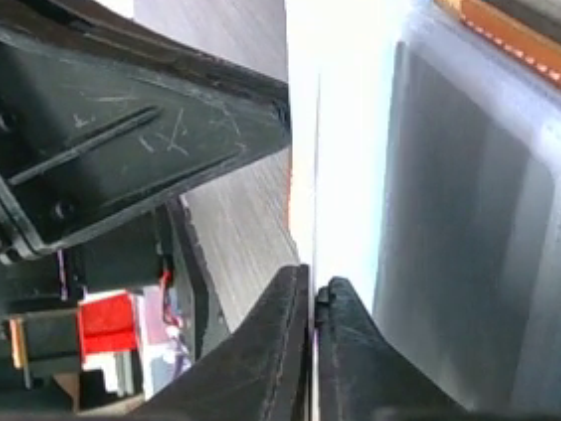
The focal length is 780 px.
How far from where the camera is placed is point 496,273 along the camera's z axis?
0.12m

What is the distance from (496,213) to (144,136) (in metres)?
0.13

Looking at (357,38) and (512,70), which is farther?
(357,38)

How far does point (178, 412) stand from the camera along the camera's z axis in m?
0.08

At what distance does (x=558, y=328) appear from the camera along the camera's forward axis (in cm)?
10.4

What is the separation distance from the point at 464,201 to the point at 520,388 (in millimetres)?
30

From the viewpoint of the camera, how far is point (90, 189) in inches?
9.03

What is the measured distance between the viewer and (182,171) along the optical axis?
221mm

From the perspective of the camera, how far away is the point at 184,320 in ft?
1.68

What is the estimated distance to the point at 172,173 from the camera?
8.73 inches

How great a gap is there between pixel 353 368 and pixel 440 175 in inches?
1.89

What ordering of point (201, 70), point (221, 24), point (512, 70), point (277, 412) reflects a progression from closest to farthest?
point (277, 412) → point (512, 70) → point (201, 70) → point (221, 24)

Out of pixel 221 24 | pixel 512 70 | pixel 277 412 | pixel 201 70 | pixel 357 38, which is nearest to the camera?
pixel 277 412

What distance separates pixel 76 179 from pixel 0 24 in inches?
1.90

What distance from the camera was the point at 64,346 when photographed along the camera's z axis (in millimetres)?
1201

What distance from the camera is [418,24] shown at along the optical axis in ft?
0.44

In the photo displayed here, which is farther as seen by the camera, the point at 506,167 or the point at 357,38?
the point at 357,38

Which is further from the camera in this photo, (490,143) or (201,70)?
(201,70)

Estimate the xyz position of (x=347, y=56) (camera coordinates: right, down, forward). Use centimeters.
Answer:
(1.4, -3.3, 16.4)

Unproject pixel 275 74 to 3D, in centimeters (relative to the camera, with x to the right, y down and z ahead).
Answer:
(-0.1, -4.6, 26.5)

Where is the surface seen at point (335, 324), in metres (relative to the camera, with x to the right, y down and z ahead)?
(0.008, 0.016, 0.112)

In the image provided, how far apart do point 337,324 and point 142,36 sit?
140 mm

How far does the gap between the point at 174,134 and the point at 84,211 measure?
0.04 m
